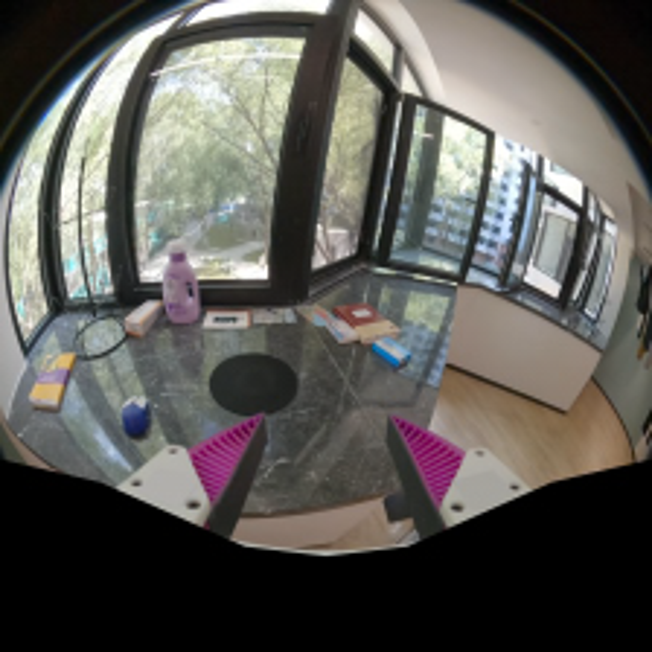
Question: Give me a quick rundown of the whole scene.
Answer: A gripper with two magenta-ribbed fingers is over a dark, glossy stone-look counter beside large black-framed windows, with trees and buildings outside. Various small items sit around the edges of the counter, with a flat black disc near the middle. To the right there's a light wood-look floor and a low white wall or cabinet under more windows.

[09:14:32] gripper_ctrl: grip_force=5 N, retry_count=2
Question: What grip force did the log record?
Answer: 5 N

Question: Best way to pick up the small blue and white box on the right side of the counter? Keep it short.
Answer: Grip it gently across its narrow sides.

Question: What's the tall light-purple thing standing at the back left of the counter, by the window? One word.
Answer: Bottle

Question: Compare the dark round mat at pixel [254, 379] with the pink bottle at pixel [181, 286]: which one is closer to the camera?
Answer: Pretty sure it's the dark round mat.

